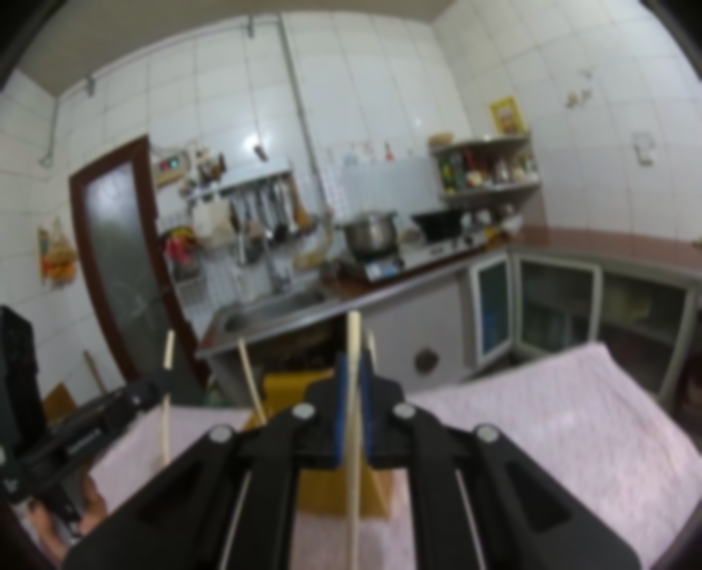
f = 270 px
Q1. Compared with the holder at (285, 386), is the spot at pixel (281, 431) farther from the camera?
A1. nope

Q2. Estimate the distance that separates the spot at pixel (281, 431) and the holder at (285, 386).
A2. 23.1 cm

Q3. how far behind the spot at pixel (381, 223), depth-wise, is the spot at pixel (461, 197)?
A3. 52.4 cm

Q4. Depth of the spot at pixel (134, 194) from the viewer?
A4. 108.9 cm

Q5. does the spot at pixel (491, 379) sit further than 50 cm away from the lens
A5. nope

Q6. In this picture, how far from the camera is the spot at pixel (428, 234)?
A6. 138.3 cm

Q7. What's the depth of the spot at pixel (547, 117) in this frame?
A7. 110.3 cm

